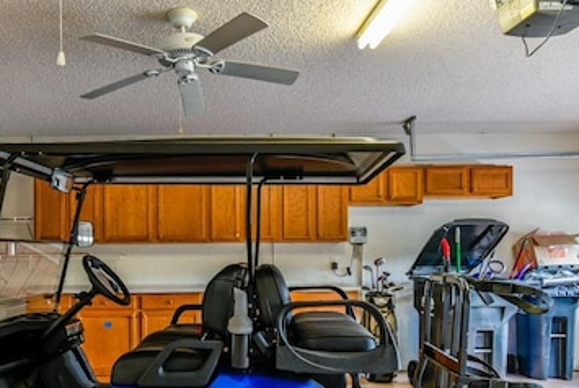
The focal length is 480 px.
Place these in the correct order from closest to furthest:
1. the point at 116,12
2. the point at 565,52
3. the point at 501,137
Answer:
the point at 116,12 < the point at 565,52 < the point at 501,137

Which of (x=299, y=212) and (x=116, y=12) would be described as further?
(x=299, y=212)

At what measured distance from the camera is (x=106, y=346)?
15.6 ft

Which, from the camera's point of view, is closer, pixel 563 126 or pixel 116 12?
pixel 116 12

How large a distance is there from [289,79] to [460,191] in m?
3.55

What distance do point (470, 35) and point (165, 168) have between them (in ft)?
7.08

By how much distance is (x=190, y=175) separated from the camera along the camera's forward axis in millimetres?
3110

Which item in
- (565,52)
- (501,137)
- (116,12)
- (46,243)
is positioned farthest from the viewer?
(501,137)

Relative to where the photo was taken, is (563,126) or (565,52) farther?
(563,126)

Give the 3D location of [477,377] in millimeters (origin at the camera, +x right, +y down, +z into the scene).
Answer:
(1015, 1020, 2754)

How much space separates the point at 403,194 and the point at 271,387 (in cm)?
376

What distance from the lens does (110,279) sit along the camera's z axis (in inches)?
116

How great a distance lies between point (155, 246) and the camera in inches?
220

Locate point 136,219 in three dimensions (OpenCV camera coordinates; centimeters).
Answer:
(-176, 29, 527)

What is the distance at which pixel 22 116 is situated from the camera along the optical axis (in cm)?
459

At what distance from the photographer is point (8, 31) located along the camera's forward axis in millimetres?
2871

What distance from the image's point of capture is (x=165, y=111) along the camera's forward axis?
15.5ft

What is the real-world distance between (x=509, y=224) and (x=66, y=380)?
17.2 ft

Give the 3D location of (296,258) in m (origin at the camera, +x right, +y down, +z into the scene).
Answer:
(0.06, 0.79, 5.86)

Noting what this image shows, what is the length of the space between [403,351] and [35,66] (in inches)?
192

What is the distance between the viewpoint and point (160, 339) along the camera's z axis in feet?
9.23

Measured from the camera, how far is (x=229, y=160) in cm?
274

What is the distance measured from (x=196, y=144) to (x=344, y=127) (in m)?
3.62
